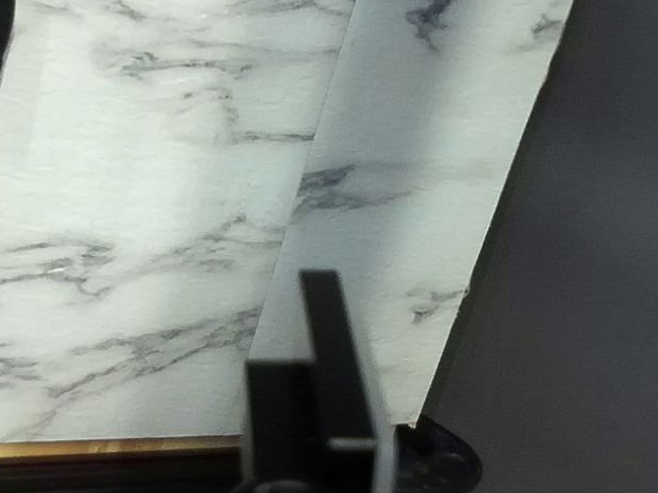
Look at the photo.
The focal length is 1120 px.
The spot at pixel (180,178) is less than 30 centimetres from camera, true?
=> no
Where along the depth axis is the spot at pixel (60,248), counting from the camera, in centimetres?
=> Its depth is about 50.1 centimetres.
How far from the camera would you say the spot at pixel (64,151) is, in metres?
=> It's roughly 0.486 metres from the lens.
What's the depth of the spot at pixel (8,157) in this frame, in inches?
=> I'd estimate 18.5 inches.
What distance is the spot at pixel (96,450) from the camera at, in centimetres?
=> I'd say 55.7 centimetres.
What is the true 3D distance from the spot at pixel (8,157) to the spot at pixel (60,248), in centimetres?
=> Just about 5.3 centimetres.
